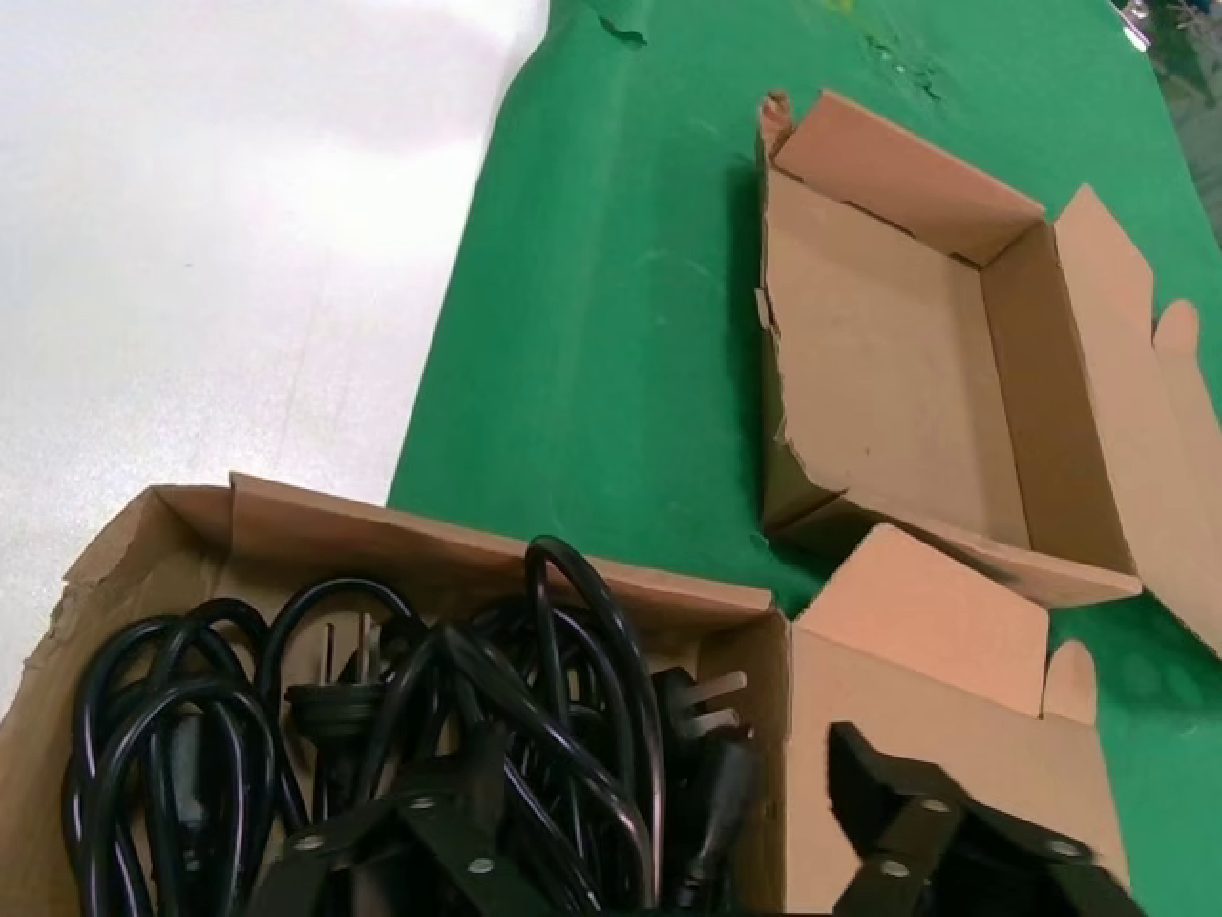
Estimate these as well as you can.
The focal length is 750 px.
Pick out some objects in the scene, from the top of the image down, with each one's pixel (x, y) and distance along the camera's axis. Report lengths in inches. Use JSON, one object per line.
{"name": "brown cardboard box", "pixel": [948, 362], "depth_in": 17.5}
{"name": "brown cardboard box", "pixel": [928, 656], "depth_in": 11.8}
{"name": "black power cable", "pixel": [178, 778], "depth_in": 7.6}

